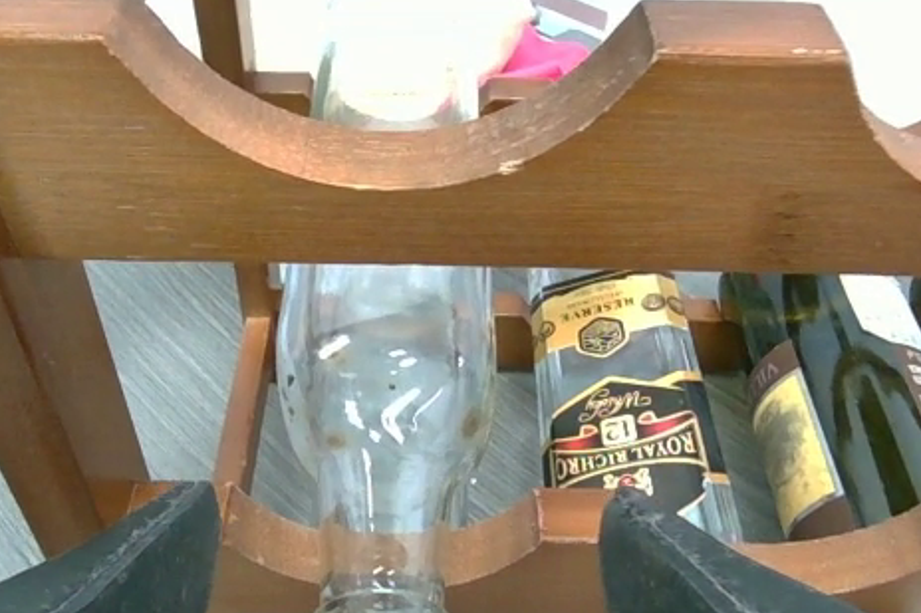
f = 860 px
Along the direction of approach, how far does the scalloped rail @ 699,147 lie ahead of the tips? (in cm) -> 1.9 cm
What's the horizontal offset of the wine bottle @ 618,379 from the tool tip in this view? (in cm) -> right: 7.8 cm
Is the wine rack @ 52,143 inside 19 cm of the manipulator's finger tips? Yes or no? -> yes
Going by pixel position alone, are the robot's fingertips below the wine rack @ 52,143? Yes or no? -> yes
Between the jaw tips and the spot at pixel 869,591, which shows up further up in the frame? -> the jaw tips
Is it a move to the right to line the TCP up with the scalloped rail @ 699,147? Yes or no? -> yes
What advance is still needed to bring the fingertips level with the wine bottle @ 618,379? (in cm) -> 13.0 cm
